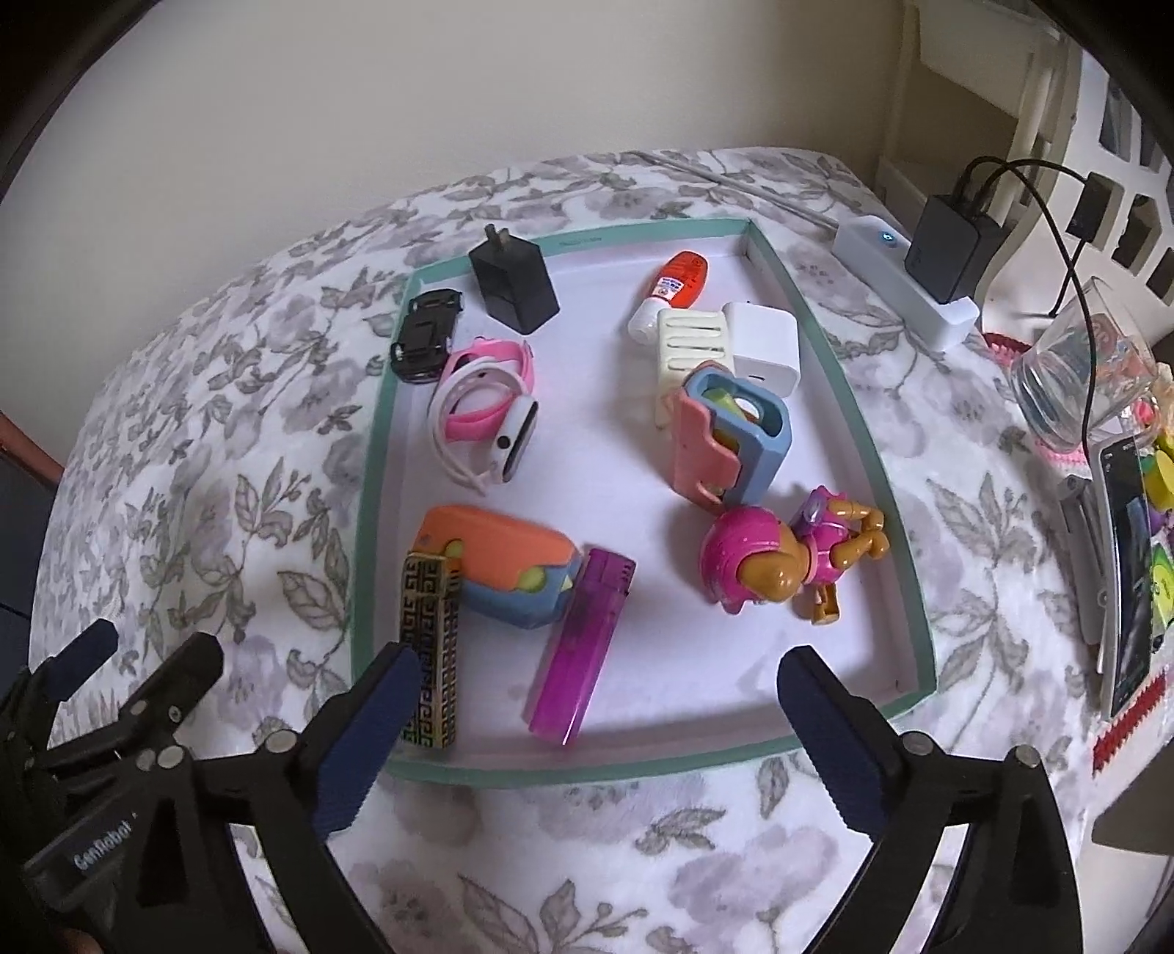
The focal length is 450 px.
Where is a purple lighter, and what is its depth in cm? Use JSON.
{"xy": [605, 577], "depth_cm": 17.7}
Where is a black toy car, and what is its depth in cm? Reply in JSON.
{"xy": [422, 349], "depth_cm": 22.1}
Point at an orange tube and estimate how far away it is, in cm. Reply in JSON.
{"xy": [679, 282], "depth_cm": 22.7}
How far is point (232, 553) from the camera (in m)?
0.23
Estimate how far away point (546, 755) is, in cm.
16.4
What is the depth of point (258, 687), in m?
0.19
